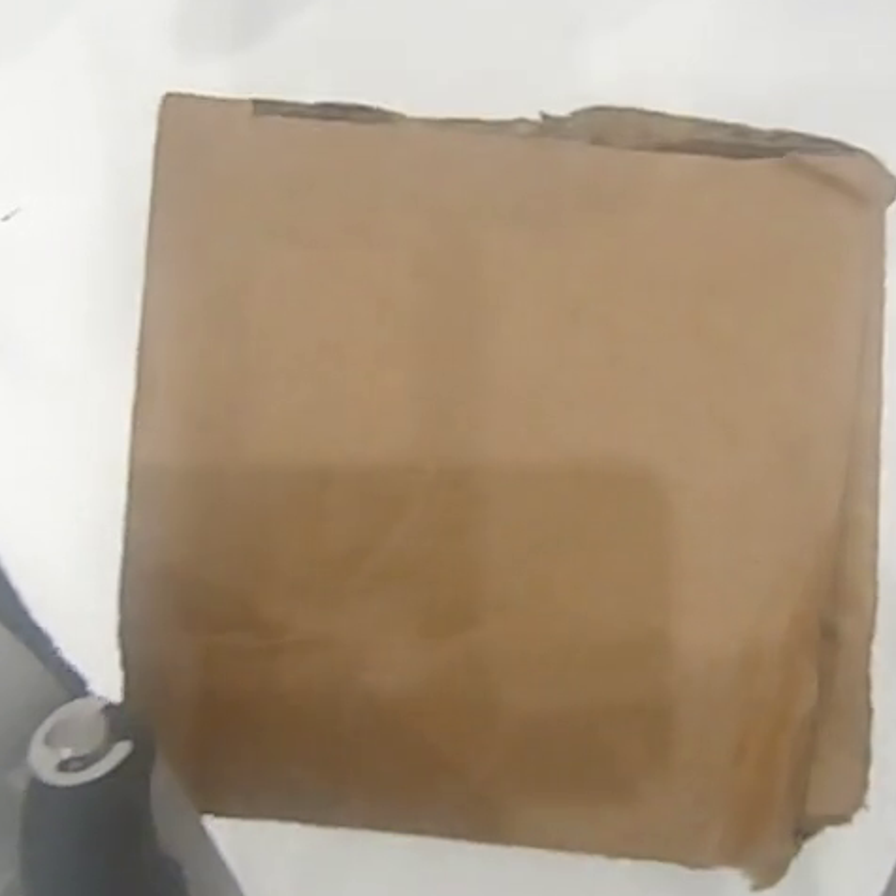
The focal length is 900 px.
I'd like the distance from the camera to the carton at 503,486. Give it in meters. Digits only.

0.098

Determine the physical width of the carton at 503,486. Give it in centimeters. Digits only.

8.3

